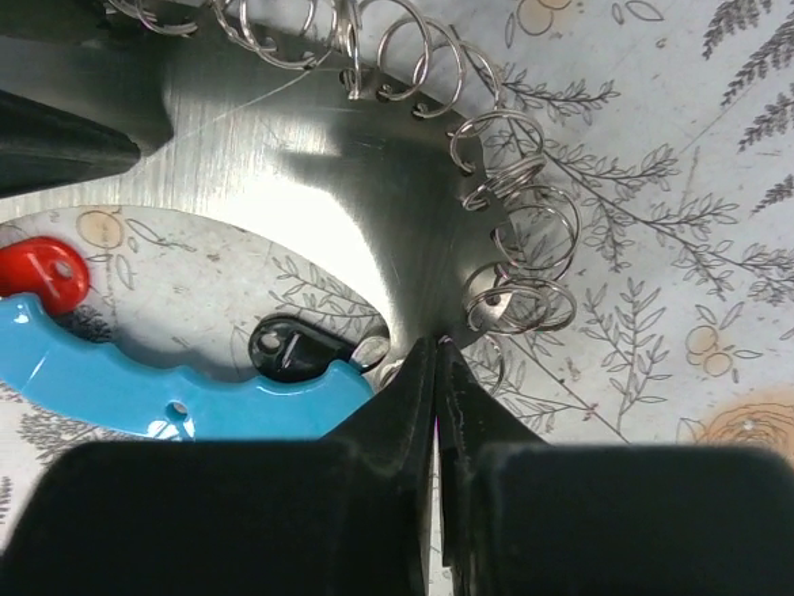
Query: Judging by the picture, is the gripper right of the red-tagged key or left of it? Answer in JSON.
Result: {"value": "right"}
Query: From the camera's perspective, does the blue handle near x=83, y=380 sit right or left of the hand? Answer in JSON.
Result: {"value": "left"}
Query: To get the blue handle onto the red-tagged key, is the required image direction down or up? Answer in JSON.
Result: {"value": "up"}
